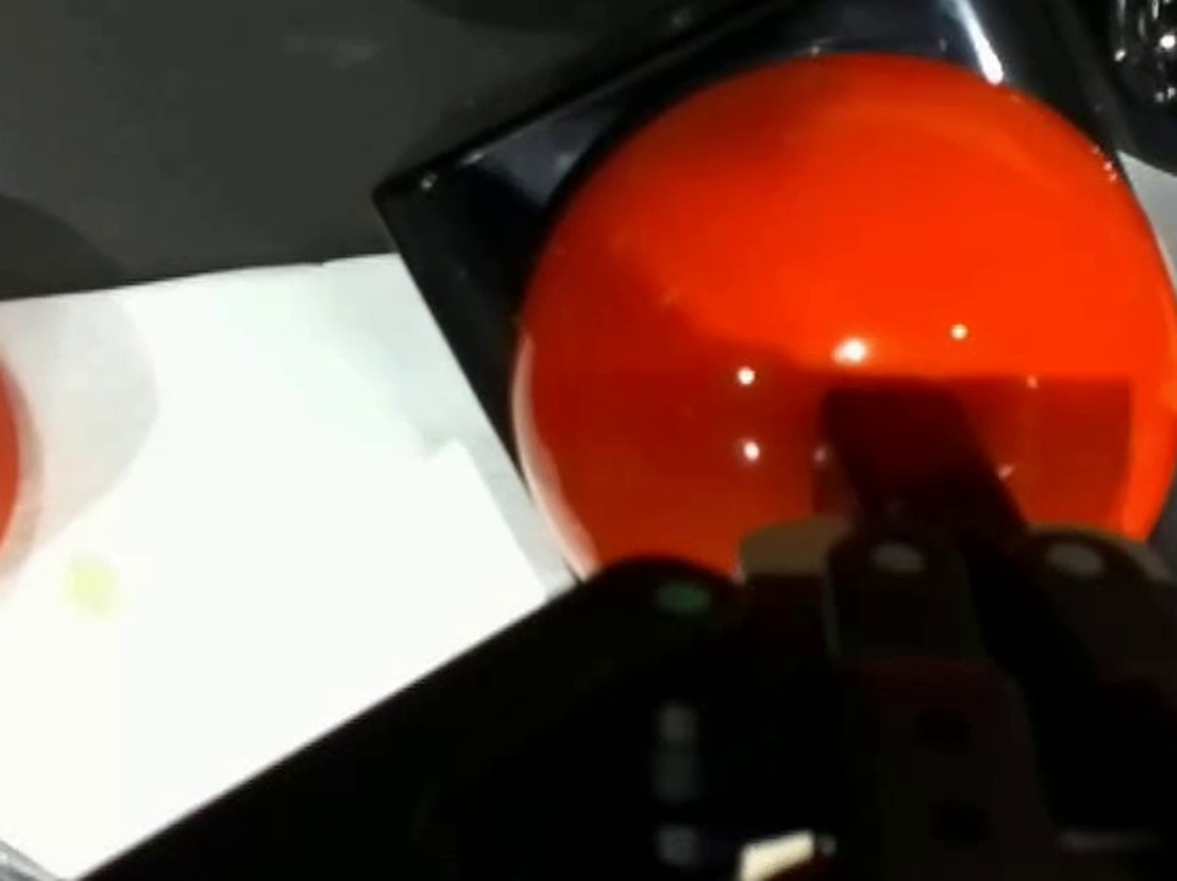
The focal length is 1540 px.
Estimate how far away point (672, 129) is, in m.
0.194
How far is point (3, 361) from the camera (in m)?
0.297
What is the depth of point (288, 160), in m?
0.287
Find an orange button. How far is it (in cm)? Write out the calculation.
Location: (825, 256)
Edge pixels: (517, 333), (1171, 281)
Apparent span = √((1171 − 517)² + (333 − 281)²) = 656 px
Actual span ≈ 8.2 cm
Depth = focal length × actual span / apparent span = 1540 × 8.2 / 656 = 19.2 cm
